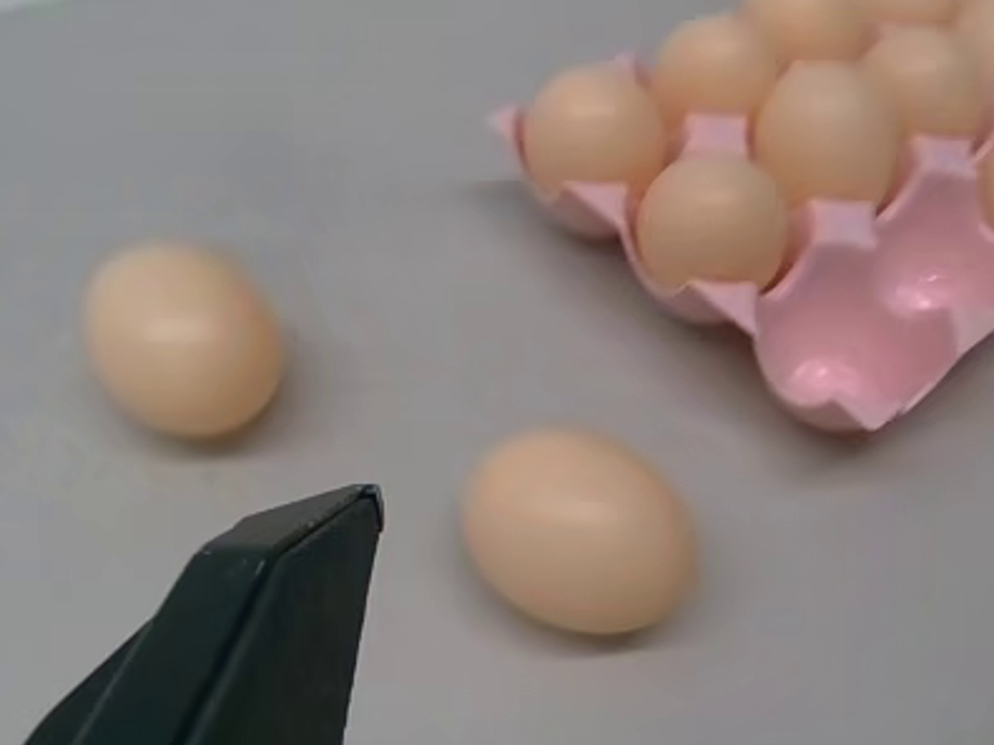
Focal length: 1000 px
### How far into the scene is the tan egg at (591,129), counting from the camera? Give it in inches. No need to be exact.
About 10 inches.

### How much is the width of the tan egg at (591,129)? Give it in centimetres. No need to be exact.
4 centimetres or so.

